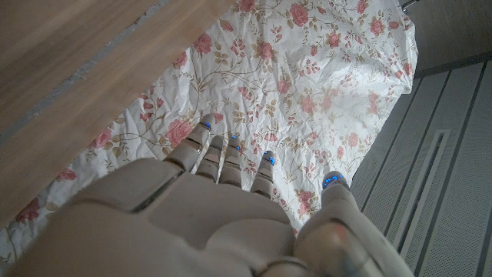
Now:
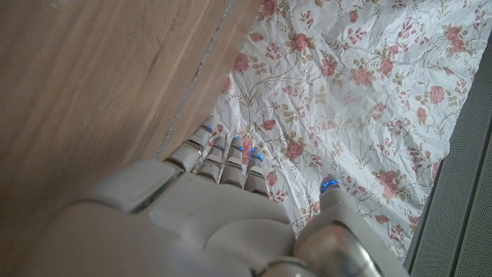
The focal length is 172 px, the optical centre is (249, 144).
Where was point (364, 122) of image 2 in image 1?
[299, 144]
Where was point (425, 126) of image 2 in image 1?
[340, 162]
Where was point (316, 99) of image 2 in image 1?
[266, 110]
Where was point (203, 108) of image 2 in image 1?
[141, 72]
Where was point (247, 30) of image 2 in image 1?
[218, 13]
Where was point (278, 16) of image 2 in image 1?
[252, 17]
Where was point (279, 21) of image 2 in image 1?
[252, 22]
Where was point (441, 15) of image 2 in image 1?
[369, 81]
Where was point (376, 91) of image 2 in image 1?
[314, 121]
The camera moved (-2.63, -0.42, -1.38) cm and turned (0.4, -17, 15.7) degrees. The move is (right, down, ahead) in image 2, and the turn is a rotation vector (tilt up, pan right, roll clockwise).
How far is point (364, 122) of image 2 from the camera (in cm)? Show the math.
Same point in image 1: (299, 144)
Lens distortion: small
With the camera's turn undone = (299, 144) rotated by (-0.4, 17, -15.7) degrees = (359, 122)
Disparity in x = 359 - 364 = -5 px, too small to triangulate
Depth ≈ 59.4 cm
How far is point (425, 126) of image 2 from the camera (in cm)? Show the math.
Same point in image 1: (340, 162)
Lens distortion: small
With the camera's turn undone = (340, 162) rotated by (-0.4, 17, -15.7) degrees = (422, 128)
Disparity in x = 422 - 425 = -3 px, too small to triangulate
Depth ≈ 61.4 cm
